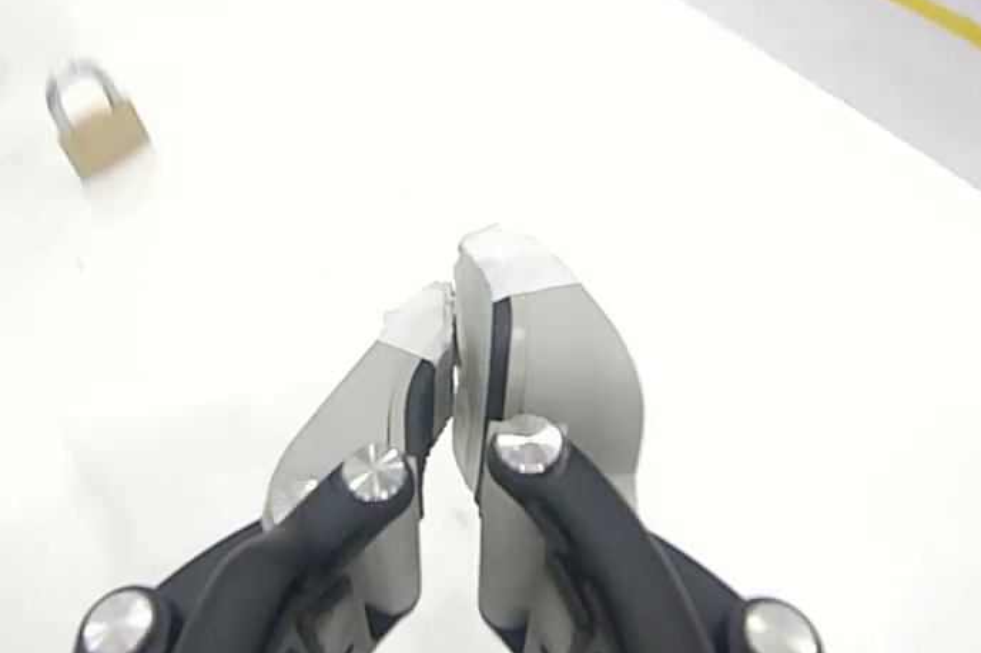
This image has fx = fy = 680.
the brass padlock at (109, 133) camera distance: 36.7 centimeters
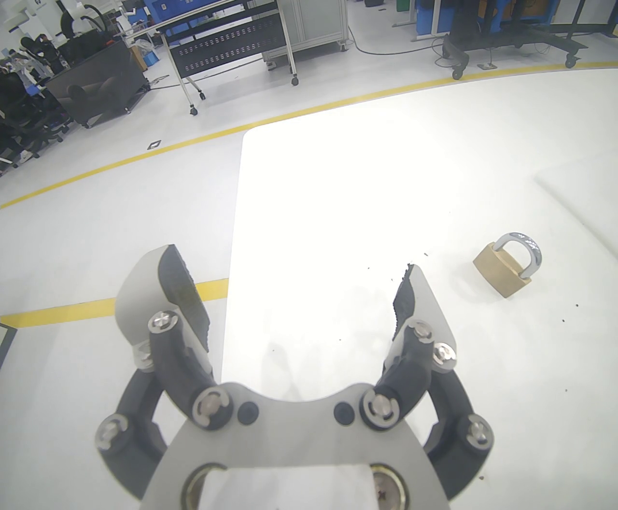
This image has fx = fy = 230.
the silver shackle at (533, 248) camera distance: 16.3 centimeters
